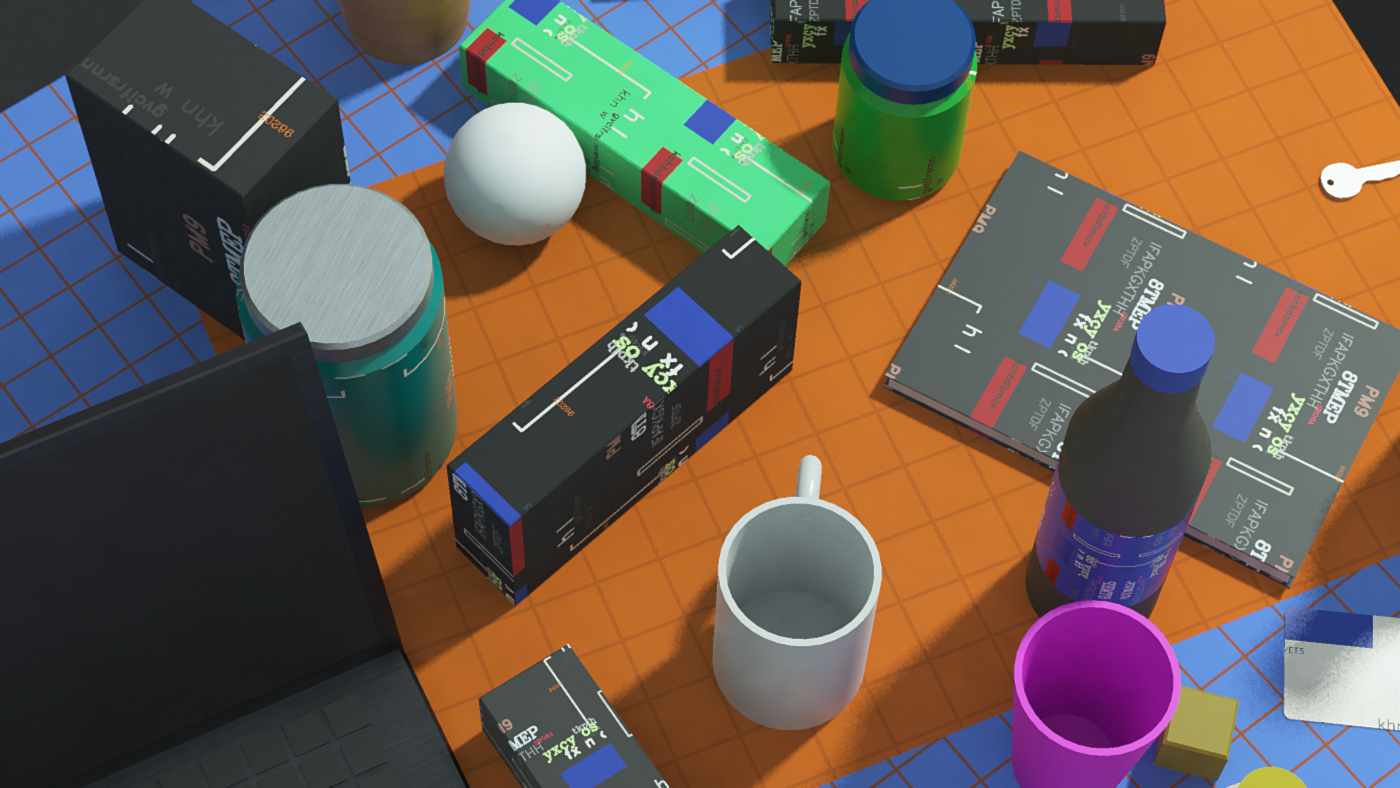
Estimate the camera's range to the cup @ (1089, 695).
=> 1.28 m
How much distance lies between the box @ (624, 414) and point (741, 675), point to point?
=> 0.12 m
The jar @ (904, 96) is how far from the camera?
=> 1.34 m
